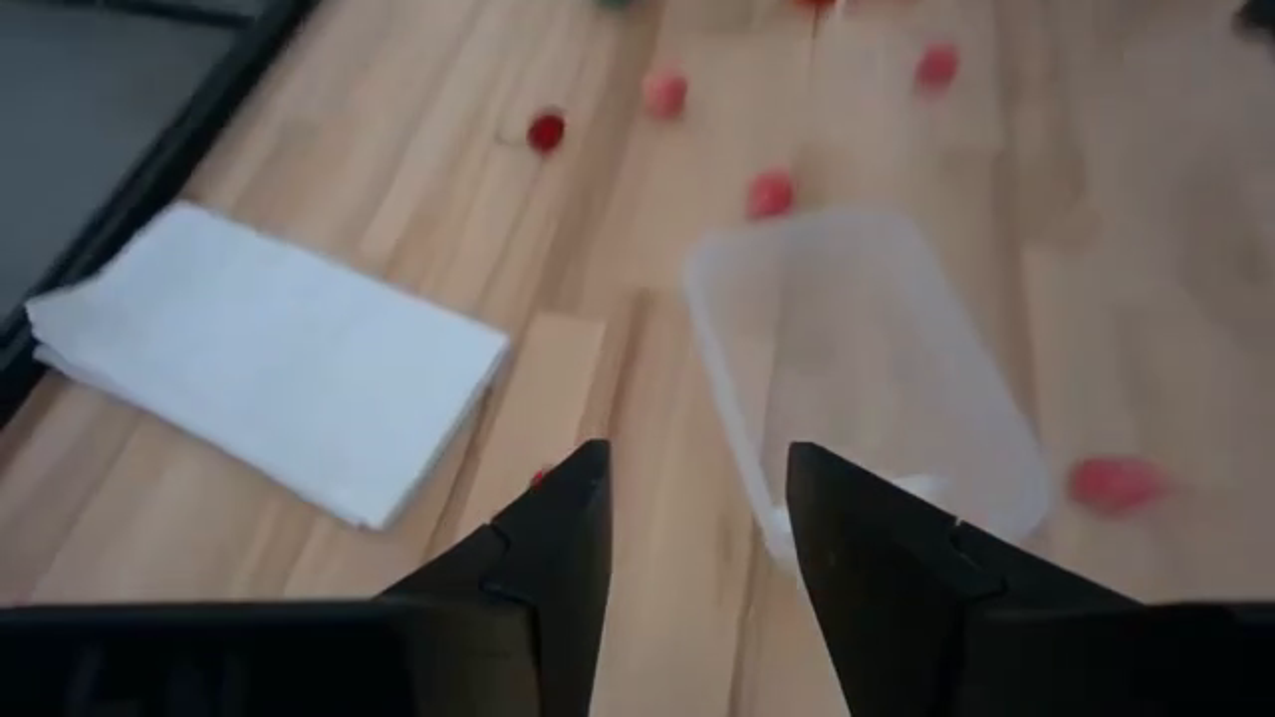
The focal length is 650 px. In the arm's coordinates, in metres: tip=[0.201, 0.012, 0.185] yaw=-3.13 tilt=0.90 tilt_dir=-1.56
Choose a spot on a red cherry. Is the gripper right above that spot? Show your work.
Red cherry: at (1118, 484)
Where the gripper would land: (667, 649)
Offset right in the picture ≈ 0.216 m
Offset up in the picture ≈ 0.071 m
Picture right, in the arm's axes = (cos(yaw), sin(yaw)) = (cos(-3.13), sin(-3.13)) = (-1.000, -0.012)
Picture up, in the arm's axes = (-sin(yaw), cos(yaw)) = (0.012, -1.000)
Move = offset right × picture right + offset up × picture up = 0.216 × (-1.000, -0.012) + 0.071 × (0.012, -1.000) = (-0.215, -0.074) m
New position = tip + move = (0.201, 0.012) + (-0.215, -0.074) = (-0.014, -0.062) m
Length of the move = √((-0.215)² + (-0.074)²) = 0.227 m
Lined up (within 0.02 m)? 0.227 ≥ 0.02, so no
